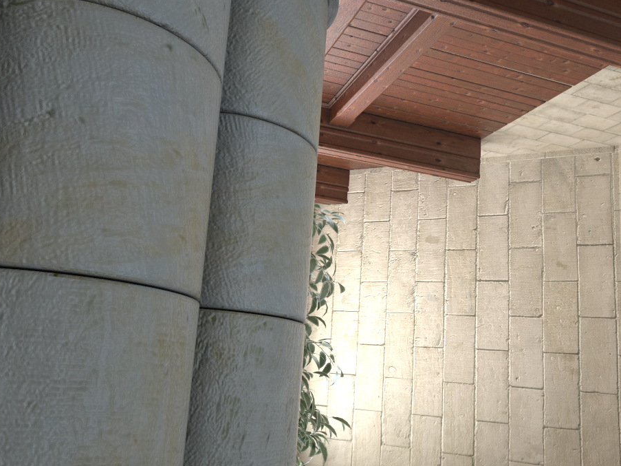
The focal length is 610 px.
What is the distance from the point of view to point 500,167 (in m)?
6.25

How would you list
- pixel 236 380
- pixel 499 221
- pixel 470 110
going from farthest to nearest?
1. pixel 499 221
2. pixel 470 110
3. pixel 236 380

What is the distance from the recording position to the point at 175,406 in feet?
1.77

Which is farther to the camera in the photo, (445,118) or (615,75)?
(445,118)

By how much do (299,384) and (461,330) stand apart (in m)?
5.54

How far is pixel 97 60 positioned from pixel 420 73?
449cm

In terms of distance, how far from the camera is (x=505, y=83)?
4.80m

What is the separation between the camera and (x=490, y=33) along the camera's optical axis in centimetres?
415

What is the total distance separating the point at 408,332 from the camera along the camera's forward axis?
6.26 m

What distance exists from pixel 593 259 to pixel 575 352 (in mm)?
885

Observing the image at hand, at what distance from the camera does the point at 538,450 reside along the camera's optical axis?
5460 millimetres

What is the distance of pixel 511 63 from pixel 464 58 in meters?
0.35

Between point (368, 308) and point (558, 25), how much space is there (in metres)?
3.77

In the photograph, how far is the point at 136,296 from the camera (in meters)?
0.51

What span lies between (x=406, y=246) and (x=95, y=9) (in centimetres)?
610

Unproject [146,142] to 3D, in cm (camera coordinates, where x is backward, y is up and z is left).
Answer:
(-53, 8, 14)

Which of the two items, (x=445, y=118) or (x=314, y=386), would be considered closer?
(x=445, y=118)

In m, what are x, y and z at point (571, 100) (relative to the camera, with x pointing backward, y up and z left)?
(-5.00, 1.08, -2.13)

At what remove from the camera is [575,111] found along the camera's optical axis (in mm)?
5184

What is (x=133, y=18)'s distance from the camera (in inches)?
21.3

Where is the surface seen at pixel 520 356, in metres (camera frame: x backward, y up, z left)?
(-5.73, -1.17, -2.01)

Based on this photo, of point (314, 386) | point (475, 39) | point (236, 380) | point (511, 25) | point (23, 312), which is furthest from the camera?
point (314, 386)

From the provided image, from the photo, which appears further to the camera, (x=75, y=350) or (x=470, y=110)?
(x=470, y=110)
